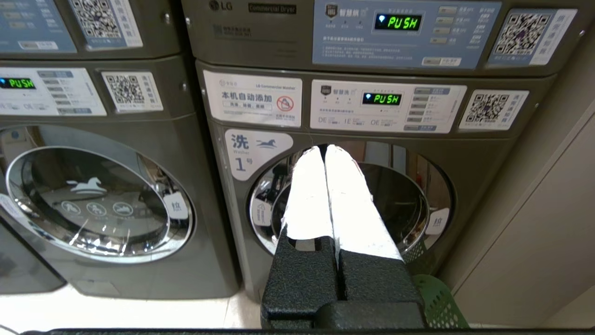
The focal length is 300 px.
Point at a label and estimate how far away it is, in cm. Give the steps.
Position in the image: (251, 99)
Endpoints: (207, 95), (301, 103)
Apparent size = √((301 − 207)² + (103 − 95)²) = 94 px
Actual size ≈ 18.9 cm
Depth = focal length × actual size ÷ apparent size = 300 × 18.9 ÷ 94 = 60.3 cm
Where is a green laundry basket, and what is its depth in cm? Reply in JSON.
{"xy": [443, 312], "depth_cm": 94.2}
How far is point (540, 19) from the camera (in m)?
0.47
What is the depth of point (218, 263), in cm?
106.5
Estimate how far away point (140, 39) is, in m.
0.55
